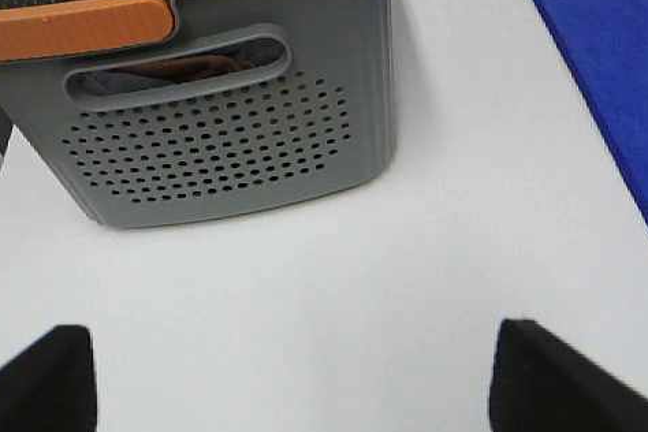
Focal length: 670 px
(1) am i left of the orange handle at pixel x=21, y=12
Solution: Nope.
(2) How far does the TCP still need to travel forward to reach the level of the orange handle at pixel x=21, y=12 in cm?
Solution: Roughly 23.2 centimetres.
(3) The orange handle at pixel x=21, y=12 relative to the end effector axis, up/down, as seen from the wrist camera in cm?
Solution: Estimate: 3.8 centimetres up.
